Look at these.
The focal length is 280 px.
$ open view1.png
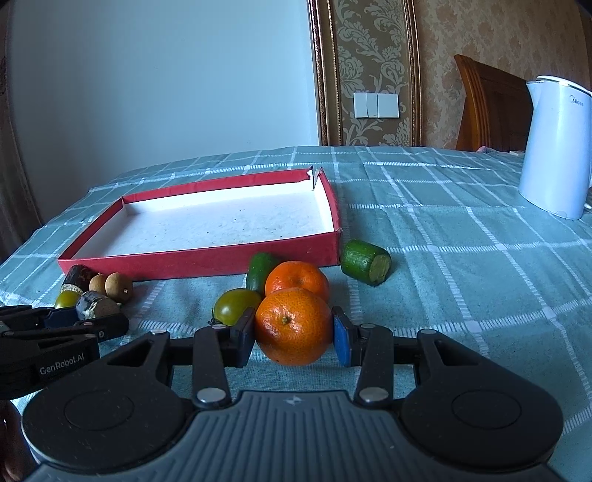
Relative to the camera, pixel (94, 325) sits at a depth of 150 millimeters.
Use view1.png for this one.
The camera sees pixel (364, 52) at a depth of 721 millimeters.
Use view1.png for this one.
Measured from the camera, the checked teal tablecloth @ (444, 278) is 213 millimeters away.
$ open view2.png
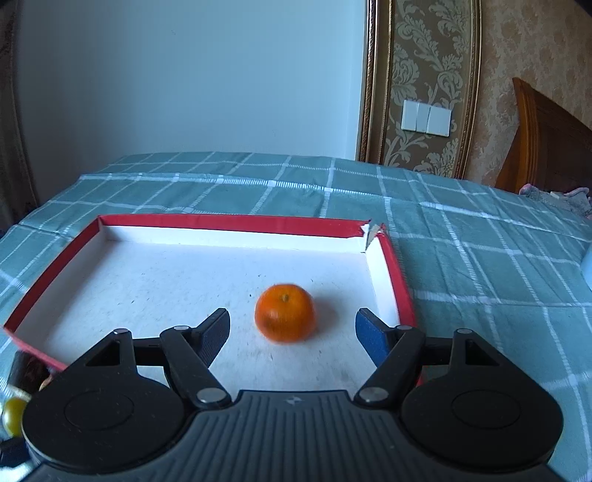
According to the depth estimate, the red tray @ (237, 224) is 269 millimeters from the camera.
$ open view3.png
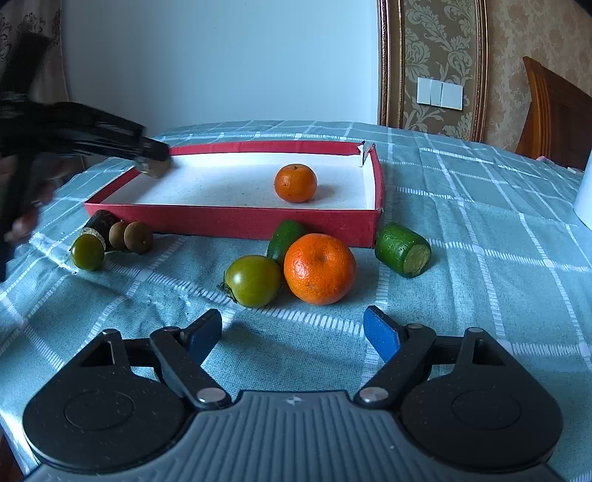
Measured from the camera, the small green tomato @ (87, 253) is 194 millimeters away.
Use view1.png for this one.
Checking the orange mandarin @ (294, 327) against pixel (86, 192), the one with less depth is the orange mandarin @ (294, 327).
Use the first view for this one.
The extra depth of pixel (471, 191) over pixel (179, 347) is 291 millimeters.
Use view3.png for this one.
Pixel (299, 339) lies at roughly 149 millimeters from the camera.
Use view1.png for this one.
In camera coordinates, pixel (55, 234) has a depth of 377 millimeters.
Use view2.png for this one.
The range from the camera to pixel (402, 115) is 669 millimeters.
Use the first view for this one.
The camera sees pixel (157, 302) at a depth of 218 millimeters.
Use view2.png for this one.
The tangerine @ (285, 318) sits 172 millimeters from the camera.
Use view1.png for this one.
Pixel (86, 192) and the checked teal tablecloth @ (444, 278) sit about 1159 millimeters from each other.
